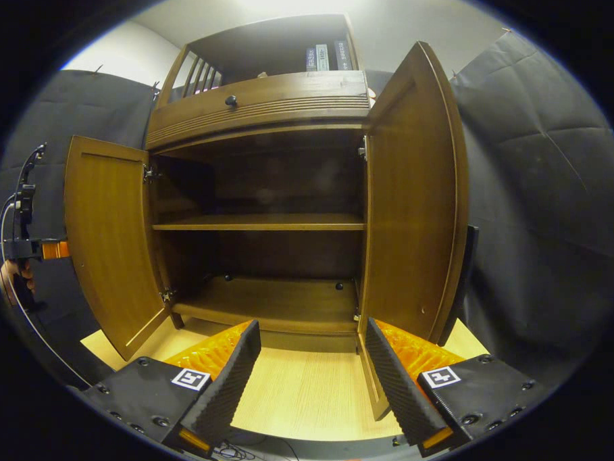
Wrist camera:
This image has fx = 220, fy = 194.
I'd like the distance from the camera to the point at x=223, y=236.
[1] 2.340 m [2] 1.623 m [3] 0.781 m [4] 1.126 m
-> 3
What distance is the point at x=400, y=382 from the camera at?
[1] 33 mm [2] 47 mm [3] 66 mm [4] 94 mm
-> 3
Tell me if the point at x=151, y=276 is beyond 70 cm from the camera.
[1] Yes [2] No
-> 2
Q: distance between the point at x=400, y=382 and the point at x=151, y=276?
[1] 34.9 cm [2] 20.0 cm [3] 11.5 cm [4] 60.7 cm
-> 4
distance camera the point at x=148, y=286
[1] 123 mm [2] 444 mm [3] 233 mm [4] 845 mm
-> 2
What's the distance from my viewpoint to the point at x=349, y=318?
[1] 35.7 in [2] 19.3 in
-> 2
